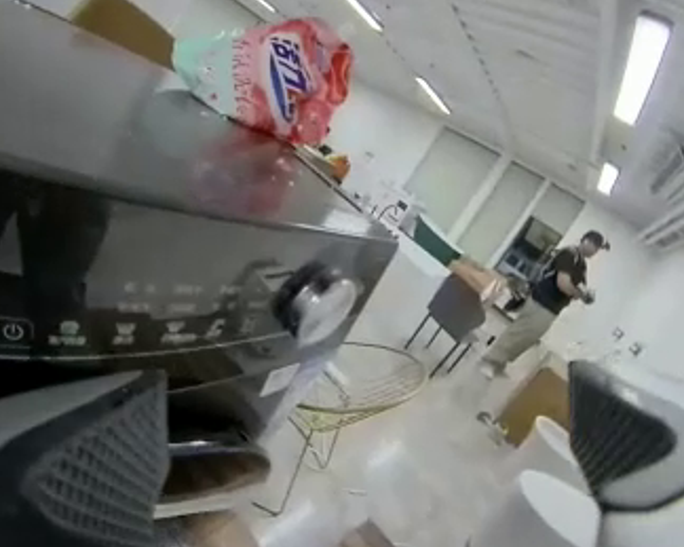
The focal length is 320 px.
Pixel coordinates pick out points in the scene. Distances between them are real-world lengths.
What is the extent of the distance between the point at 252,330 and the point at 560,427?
2.328 m

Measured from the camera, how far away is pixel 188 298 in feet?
0.544

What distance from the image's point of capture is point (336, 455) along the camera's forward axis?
1.400m

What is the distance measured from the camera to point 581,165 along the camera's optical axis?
3670mm

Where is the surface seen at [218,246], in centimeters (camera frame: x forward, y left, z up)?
(15.8, 6.3, 1.3)

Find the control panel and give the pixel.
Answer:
(72, 298)

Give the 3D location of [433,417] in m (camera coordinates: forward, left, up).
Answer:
(1.939, -0.566, -0.932)

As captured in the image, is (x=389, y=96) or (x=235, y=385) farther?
(x=389, y=96)

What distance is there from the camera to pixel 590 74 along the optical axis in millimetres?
1904

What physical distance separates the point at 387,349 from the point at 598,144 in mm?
3259

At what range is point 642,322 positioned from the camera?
138.52 inches

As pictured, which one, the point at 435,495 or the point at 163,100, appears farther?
the point at 435,495

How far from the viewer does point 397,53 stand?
4128 millimetres

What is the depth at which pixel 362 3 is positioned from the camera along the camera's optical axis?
2.772 meters

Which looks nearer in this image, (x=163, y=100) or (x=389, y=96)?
(x=163, y=100)

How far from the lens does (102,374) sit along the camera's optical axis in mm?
154

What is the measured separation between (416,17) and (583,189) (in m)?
3.797

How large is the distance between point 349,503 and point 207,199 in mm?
1457
